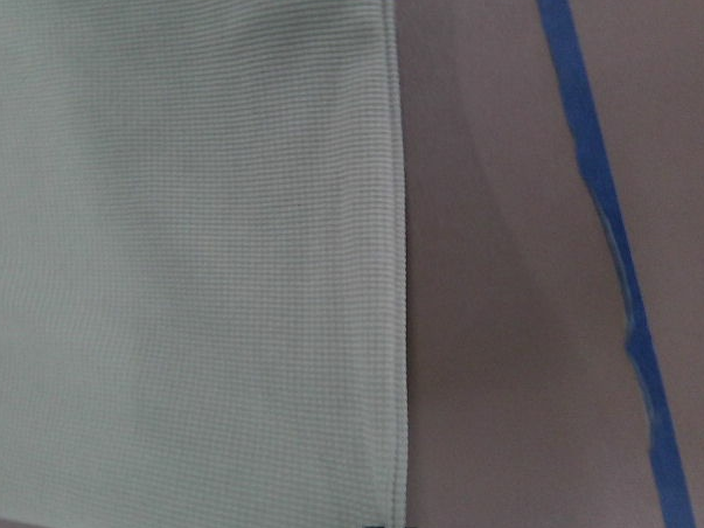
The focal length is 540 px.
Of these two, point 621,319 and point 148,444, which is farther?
point 148,444

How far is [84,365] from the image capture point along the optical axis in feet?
0.711

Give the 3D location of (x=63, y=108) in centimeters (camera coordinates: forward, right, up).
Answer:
(21.3, -11.4, 6.2)

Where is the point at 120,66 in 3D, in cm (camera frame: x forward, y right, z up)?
(20.7, -8.9, 7.6)

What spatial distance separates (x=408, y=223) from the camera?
196 mm

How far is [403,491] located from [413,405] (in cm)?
3.5

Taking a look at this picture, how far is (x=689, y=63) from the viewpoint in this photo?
178 mm

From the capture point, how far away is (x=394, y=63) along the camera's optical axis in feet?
0.615

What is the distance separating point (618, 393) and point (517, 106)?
106mm

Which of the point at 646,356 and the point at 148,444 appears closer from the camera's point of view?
the point at 646,356

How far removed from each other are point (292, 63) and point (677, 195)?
0.140 m

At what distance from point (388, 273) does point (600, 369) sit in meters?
0.082

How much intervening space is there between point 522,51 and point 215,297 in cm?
14.0

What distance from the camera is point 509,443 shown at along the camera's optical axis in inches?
7.76

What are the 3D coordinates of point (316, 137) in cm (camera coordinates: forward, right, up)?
(19.7, -1.3, 4.6)

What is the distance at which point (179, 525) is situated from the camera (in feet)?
0.663

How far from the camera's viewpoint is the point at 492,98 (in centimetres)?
18.8

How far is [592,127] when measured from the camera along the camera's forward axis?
0.184 meters

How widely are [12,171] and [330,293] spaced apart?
0.141 m

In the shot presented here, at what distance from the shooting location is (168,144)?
20.7 cm

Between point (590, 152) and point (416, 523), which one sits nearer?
point (590, 152)
